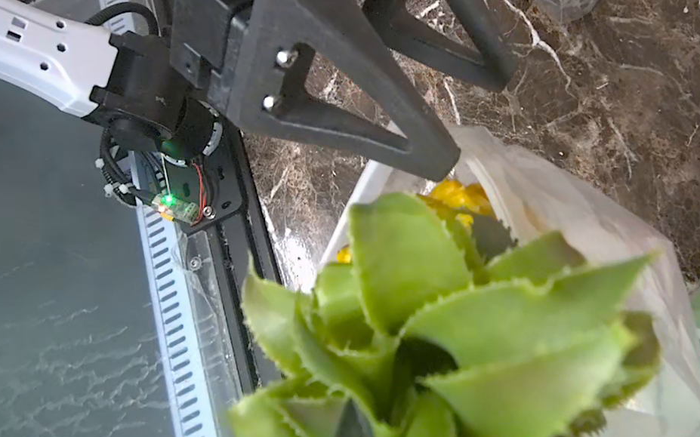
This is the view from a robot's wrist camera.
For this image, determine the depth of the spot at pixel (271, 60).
Roughly 16.4 cm.
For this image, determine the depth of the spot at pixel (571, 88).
Roughly 48.0 cm.
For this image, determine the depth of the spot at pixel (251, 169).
Roughly 56.8 cm.
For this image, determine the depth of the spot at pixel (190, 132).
Roughly 54.7 cm.
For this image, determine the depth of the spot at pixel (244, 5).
Roughly 16.2 cm.
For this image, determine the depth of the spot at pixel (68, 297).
Roughly 59.5 cm.
